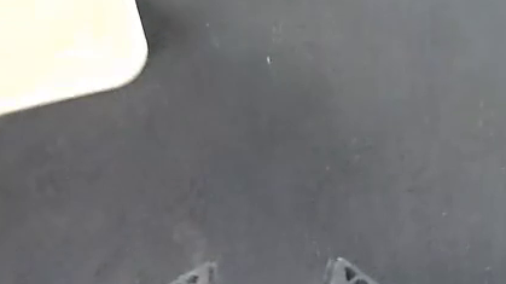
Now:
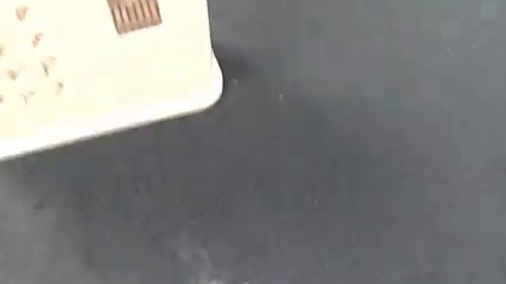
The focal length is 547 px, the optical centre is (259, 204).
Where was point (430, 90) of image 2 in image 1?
[469, 103]
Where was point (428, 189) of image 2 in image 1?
[463, 239]
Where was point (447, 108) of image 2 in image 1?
[490, 129]
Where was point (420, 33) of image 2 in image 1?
[458, 24]
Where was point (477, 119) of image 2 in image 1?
out of view
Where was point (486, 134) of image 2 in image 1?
out of view
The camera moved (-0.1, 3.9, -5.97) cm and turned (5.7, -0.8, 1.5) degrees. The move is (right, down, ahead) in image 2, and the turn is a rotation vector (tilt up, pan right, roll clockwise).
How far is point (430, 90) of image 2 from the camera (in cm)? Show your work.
In image 1: (469, 103)
Lens distortion: small
With the camera's turn undone = (469, 103) rotated by (-5.7, 0.8, -1.5) degrees = (473, 153)
Shift in y = 153 − 90 = 63 px
Pixels from centre = 153 − 204 = -51 px
Depth = (focal length × move down − pixels from centre × move ahead) ÷ shift = (547 × 3.9 − (-51) × (-5.97)) ÷ 63 = (2133.3 − 304.47) ÷ 63 = 1828.83 ÷ 63 = 29.0 cm
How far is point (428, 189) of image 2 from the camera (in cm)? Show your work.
In image 1: (463, 239)
Lens distortion: small
With the camera's turn undone = (463, 239) rotated by (-5.7, 0.8, -1.5) degrees = (476, 289)
Shift in y = 289 − 189 = 100 px
Pixels from centre = 289 − 204 = 85 px
Depth = (focal length × move down − pixels from centre × move ahead) ÷ shift = (547 × 3.9 − 85 × (-5.97)) ÷ 100 = (2133.3 − (-507.45)) ÷ 100 = 2640.75 ÷ 100 = 26.4 cm
